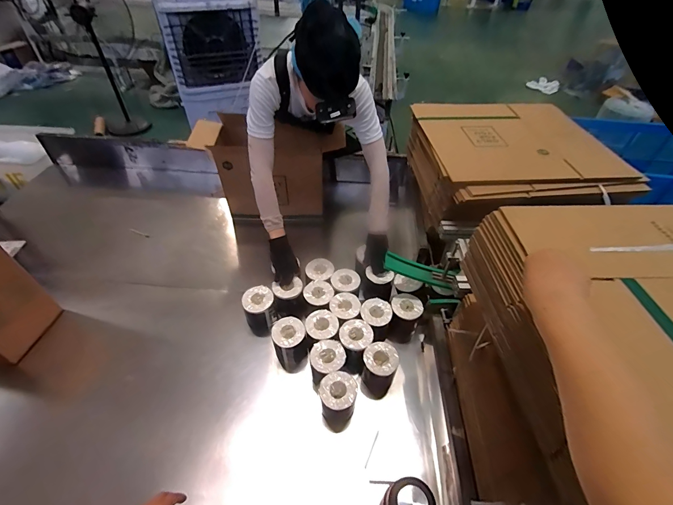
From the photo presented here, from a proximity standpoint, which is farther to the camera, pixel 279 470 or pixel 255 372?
pixel 255 372

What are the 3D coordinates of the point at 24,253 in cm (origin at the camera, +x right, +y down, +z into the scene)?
(-121.4, 0.5, 131.0)

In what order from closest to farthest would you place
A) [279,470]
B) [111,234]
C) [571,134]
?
[279,470] → [571,134] → [111,234]

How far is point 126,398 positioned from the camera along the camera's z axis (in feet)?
3.17

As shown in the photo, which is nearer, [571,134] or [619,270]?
[619,270]

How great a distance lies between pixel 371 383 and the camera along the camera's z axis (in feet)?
3.07

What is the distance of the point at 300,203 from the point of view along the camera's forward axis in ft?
4.55

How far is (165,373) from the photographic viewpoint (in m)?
1.01

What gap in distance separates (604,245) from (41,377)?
1403 mm

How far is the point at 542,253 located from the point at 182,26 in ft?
8.81

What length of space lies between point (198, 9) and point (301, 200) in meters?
1.77

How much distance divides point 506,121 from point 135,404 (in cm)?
147.5

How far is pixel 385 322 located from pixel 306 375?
277 millimetres

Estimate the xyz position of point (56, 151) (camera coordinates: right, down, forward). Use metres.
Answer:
(-1.315, -0.476, 1.582)

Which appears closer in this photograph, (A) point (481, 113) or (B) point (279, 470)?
(B) point (279, 470)

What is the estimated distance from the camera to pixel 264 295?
3.393 feet

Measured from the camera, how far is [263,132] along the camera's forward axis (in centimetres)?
103.9

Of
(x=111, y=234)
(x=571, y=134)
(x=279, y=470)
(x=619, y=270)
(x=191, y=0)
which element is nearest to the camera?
(x=619, y=270)

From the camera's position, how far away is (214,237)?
1.38 metres

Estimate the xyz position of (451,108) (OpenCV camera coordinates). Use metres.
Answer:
(0.419, -0.526, 1.228)

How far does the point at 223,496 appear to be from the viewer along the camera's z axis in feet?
2.68

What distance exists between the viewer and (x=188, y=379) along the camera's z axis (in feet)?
3.29

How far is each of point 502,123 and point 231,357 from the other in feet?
3.88
